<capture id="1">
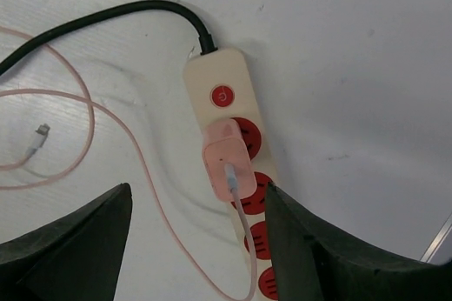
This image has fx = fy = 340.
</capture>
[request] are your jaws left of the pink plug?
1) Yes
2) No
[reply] 1
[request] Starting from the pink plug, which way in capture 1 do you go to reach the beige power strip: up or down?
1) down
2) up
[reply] 2
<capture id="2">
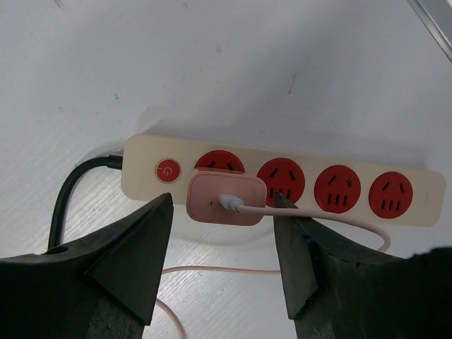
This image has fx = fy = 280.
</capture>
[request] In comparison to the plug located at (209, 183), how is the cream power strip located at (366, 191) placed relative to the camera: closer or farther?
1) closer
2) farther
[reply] 2
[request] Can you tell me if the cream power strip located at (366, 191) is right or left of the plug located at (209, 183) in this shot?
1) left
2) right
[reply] 2
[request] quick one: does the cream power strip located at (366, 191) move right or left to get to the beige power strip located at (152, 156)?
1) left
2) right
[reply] 1
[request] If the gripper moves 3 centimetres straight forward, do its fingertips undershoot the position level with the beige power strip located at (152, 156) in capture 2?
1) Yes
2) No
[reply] 1
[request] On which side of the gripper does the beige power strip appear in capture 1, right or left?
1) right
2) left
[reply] 1
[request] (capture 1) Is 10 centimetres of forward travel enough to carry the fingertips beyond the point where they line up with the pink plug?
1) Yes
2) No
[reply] 1
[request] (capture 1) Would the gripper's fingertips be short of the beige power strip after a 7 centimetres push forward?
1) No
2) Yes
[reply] 2
